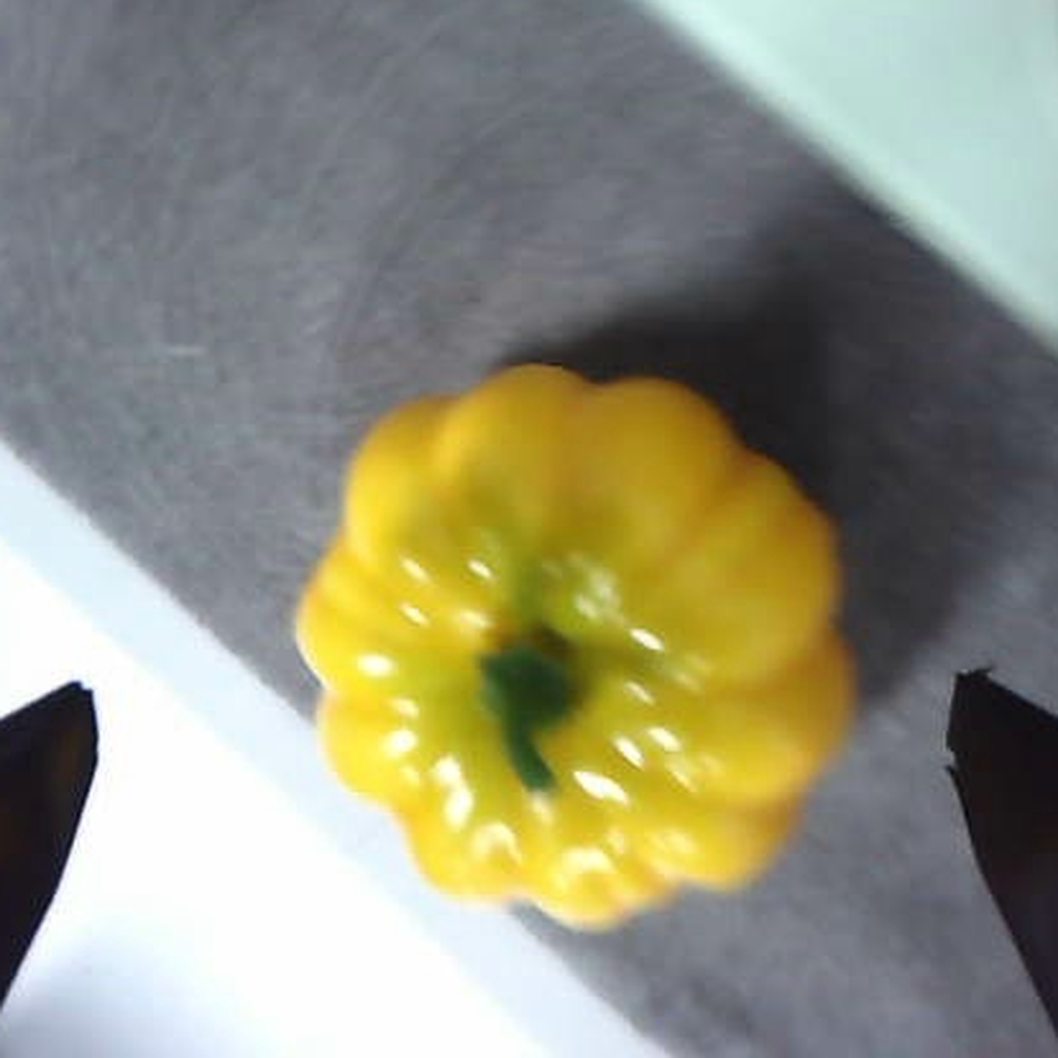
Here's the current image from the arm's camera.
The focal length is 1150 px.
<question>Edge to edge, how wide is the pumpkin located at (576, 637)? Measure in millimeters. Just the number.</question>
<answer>77</answer>
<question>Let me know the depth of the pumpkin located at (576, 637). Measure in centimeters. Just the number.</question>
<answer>15.3</answer>
